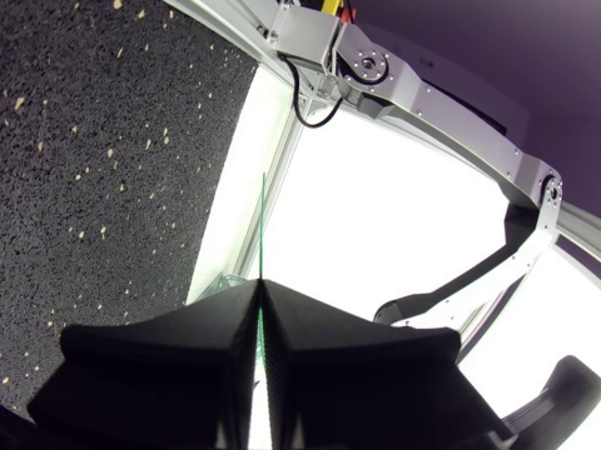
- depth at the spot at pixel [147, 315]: 0.29 m
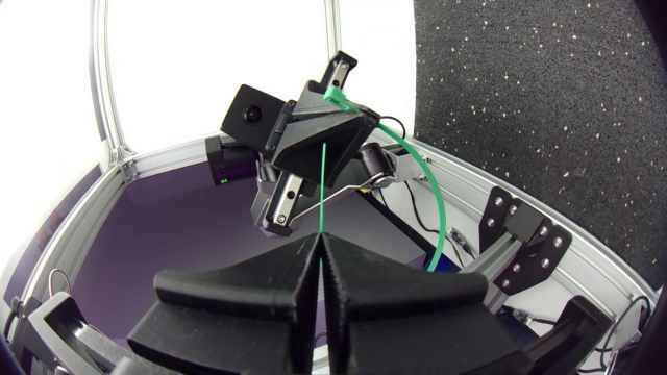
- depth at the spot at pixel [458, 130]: 0.37 m
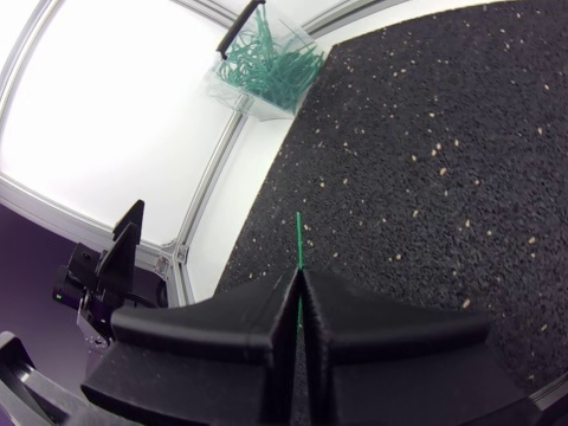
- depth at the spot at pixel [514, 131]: 0.13 m
